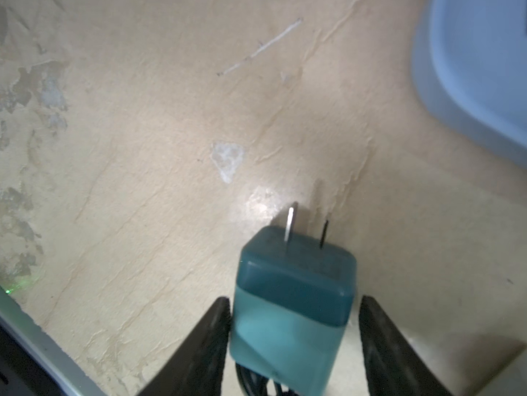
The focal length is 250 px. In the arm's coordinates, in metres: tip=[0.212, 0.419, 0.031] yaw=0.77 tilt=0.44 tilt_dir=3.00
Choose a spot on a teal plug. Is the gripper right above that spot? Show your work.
Teal plug: at (296, 274)
Where the gripper would land: (293, 315)
Offset right in the picture ≈ 0.004 m
Offset up in the picture ≈ 0.021 m
Picture right, in the arm's axes = (cos(yaw), sin(yaw)) = (cos(0.77), sin(0.77)) = (0.718, 0.696)
Picture up, in the arm's axes = (-sin(yaw), cos(yaw)) = (-0.696, 0.718)
Move = offset right * picture right + offset up * picture up = 0.004 * (0.718, 0.696) + 0.021 * (-0.696, 0.718) = (-0.012, 0.018) m
New position = tip + move = (0.212, 0.419) + (-0.012, 0.018) = (0.200, 0.437) m
Distance to move = sqrt((-0.012)^2 + 0.018^2) = 0.022 m
Lined up (within 0.02 m)? 0.022 >= 0.02, so no
